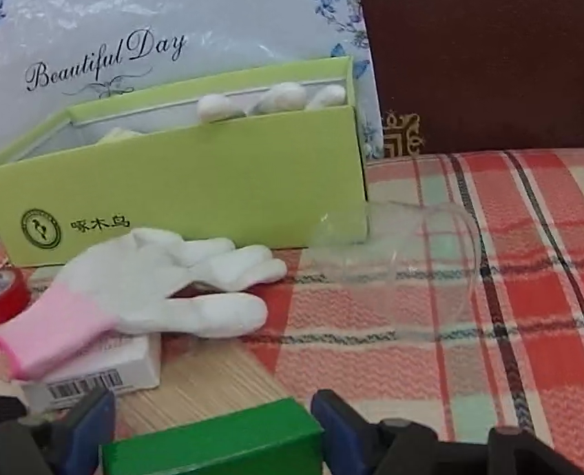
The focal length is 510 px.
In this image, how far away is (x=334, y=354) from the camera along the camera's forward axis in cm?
24.5

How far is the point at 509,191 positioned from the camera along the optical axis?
1.138 ft

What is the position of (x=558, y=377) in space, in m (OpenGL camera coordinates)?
(0.124, -0.060, -0.206)

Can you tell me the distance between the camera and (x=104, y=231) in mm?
338

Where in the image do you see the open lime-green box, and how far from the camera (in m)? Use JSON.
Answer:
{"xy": [189, 192], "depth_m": 0.314}

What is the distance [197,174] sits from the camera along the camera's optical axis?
1.009 ft

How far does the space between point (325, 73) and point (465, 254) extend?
0.204 meters

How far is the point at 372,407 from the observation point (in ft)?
0.693

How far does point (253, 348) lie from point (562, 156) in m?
0.308

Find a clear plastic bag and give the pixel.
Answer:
(416, 240)

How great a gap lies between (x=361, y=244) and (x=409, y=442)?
0.238 meters

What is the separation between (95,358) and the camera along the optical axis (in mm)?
222

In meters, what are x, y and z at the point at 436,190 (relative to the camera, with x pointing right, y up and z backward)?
(0.107, 0.035, -0.367)

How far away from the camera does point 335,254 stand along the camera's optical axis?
0.317 m

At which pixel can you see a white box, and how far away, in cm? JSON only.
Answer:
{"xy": [106, 371], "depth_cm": 21.8}

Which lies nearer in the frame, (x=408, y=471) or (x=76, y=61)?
(x=408, y=471)

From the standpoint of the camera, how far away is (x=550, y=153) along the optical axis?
0.396m

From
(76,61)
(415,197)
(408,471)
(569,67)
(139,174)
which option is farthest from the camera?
(76,61)

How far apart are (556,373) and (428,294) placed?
87 mm

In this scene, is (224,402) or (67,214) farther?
(67,214)
